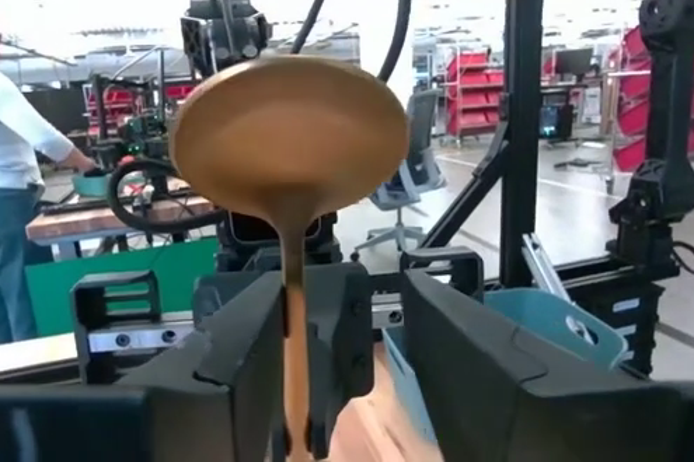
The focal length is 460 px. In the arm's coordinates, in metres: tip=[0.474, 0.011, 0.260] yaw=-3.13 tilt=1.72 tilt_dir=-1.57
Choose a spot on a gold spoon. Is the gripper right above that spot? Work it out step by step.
Gold spoon: pixel (289, 137)
Going straight down, the gripper lands at: (347, 293)
Gap right in the picture ≈ -0.010 m
Gap up in the picture ≈ -0.012 m (as if seen from straight overhead; perspective puts the point's pixel above the landing spot)
Picture right, in the arm's axes = (cos(yaw), sin(yaw)) = (cos(-3.13), sin(-3.13)) = (-1.000, -0.012)
Picture up, in the arm's axes = (-sin(yaw), cos(yaw)) = (0.012, -1.000)
Move = gap right × picture right + gap up × picture up = -0.010 × (-1.000, -0.012) + (-0.012) × (0.012, -1.000) = (0.010, 0.012) m
Goal = tip + move = (0.474, 0.011) + (0.010, 0.012) = (0.484, 0.023) m
Distance to move = √(0.010² + 0.012²) = 0.016 m
Lined up (within 0.02 m)? 0.016 < 0.02, so yes
